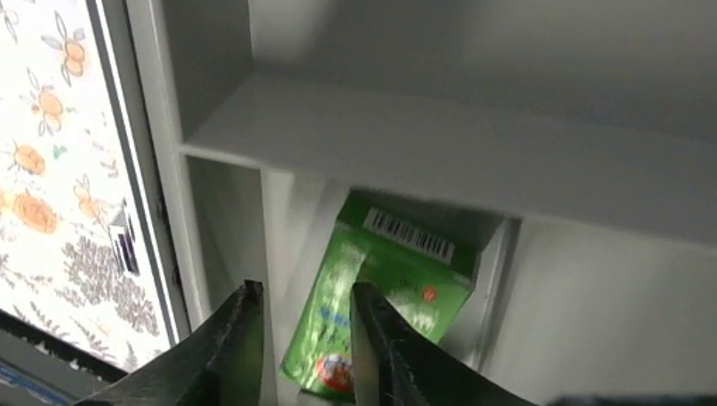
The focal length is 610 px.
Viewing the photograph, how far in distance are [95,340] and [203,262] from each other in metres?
0.30

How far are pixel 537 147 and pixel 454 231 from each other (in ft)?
0.12

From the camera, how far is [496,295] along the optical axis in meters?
0.16

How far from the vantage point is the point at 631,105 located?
121 millimetres

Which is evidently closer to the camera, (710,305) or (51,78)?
(710,305)

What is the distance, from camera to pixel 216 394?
0.08 meters

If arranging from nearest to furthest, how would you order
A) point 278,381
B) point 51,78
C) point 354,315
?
point 354,315
point 278,381
point 51,78

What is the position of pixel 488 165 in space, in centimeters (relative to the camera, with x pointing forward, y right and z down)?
(11.7, 2.4, -0.7)

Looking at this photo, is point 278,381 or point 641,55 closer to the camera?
point 641,55

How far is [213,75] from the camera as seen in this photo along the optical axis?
12.3 cm

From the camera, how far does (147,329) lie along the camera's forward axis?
1.190 ft

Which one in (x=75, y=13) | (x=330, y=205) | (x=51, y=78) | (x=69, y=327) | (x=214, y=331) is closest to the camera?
(x=214, y=331)

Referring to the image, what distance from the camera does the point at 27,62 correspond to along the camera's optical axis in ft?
0.87

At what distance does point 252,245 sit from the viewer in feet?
0.53

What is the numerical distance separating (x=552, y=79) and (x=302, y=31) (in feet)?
0.17

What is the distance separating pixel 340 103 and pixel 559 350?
0.09 meters

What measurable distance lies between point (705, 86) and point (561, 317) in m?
0.07

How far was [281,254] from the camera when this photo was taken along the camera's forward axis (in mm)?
170

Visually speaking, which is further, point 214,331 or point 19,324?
point 19,324

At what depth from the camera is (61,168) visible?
0.982ft

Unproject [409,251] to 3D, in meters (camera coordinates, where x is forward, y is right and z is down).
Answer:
(0.145, 0.012, 0.012)

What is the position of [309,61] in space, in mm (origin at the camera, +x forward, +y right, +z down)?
(134, -11, -31)

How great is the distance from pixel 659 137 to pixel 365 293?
6.6cm
